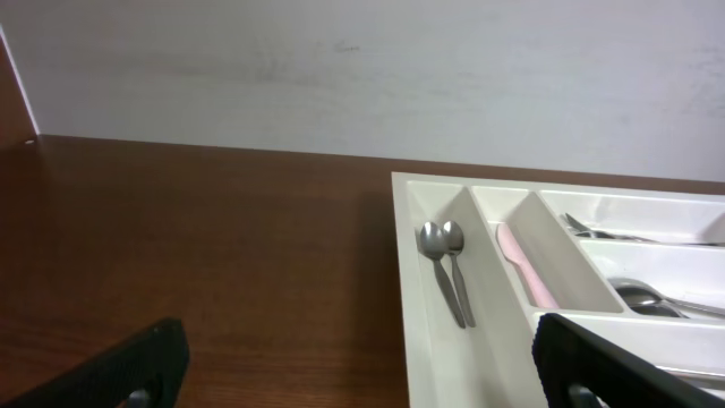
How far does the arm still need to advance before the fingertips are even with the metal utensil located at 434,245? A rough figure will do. 27cm
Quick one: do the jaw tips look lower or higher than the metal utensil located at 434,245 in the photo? lower
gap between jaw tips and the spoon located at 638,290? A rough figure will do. 37cm
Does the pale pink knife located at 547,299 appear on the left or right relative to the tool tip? right
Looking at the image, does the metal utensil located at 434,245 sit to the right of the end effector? yes
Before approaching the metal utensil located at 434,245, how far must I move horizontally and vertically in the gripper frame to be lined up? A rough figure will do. 8cm to the right; 14cm down
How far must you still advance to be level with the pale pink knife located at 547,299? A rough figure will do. 20cm
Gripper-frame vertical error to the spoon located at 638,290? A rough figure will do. 16cm down
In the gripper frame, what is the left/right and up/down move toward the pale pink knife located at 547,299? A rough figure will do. 18cm to the right; 16cm down
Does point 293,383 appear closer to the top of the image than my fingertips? no
